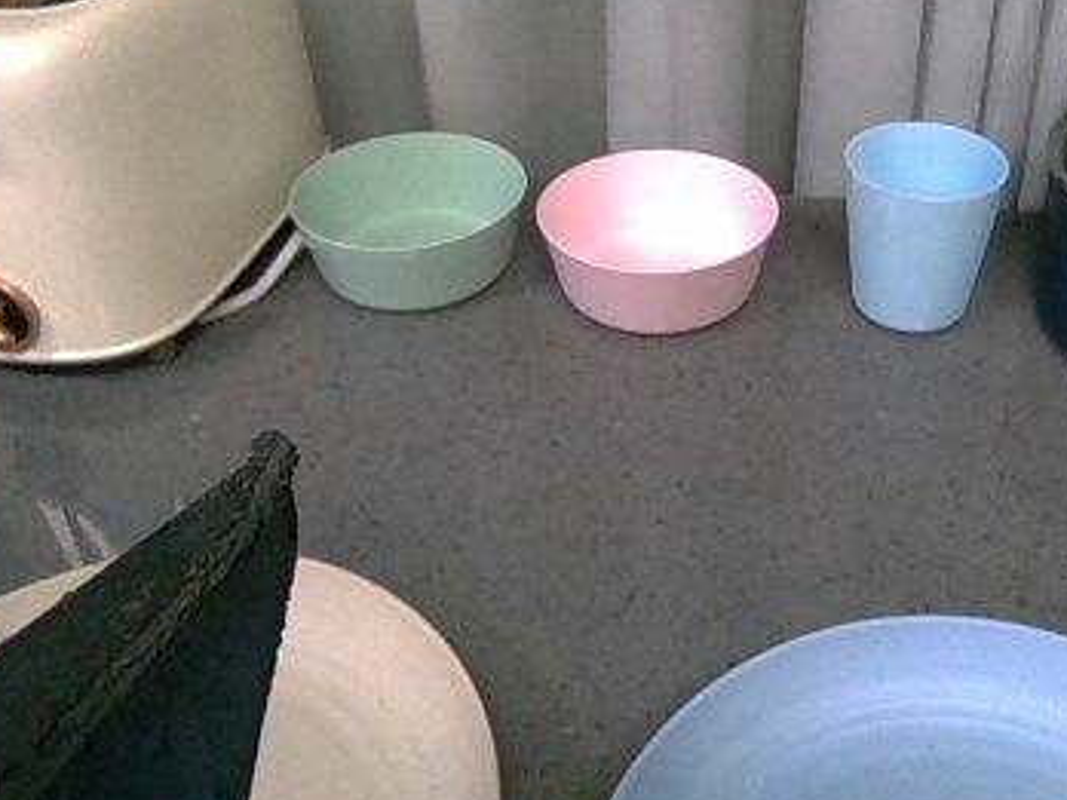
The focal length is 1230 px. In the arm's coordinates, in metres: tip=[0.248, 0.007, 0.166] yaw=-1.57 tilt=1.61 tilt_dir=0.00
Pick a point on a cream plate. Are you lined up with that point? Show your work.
Cream plate: pixel (375, 795)
Spot straight below the gripper: below the image
Error right in the image ≈ -0.109 m
Error up in the image ≈ 0.159 m
Image right, in the arm's axes = (cos(yaw), sin(yaw)) = (cos(-1.57), sin(-1.57)) = (0.001, -1.000)
Image up, in the arm's axes = (-sin(yaw), cos(yaw)) = (1.000, 0.001)
Move = error right × image right + error up × image up = -0.109 × (0.001, -1.000) + 0.159 × (1.000, 0.001) = (0.159, 0.109) m
Goal = tip + move = (0.248, 0.007) + (0.159, 0.109) = (0.407, 0.116) m
Distance to move = √(0.159² + 0.109²) = 0.193 m
Lined up (within 0.02 m)? 0.193 ≥ 0.02, so no
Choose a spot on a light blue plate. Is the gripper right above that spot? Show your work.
Light blue plate: pixel (933, 780)
Spot straight below the gripper: below the image
Error right in the image ≈ 0.059 m
Error up in the image ≈ 0.171 m
Image right, in the arm's axes = (cos(yaw), sin(yaw)) = (cos(-1.57), sin(-1.57)) = (0.001, -1.000)
Image up, in the arm's axes = (-sin(yaw), cos(yaw)) = (1.000, 0.001)
Move = error right × image right + error up × image up = 0.059 × (0.001, -1.000) + 0.171 × (1.000, 0.001) = (0.171, -0.059) m
Goal = tip + move = (0.248, 0.007) + (0.171, -0.059) = (0.419, -0.052) m
Distance to move = √(0.171² + (-0.059)²) = 0.181 m
Lined up (within 0.02 m)? 0.181 ≥ 0.02, so no
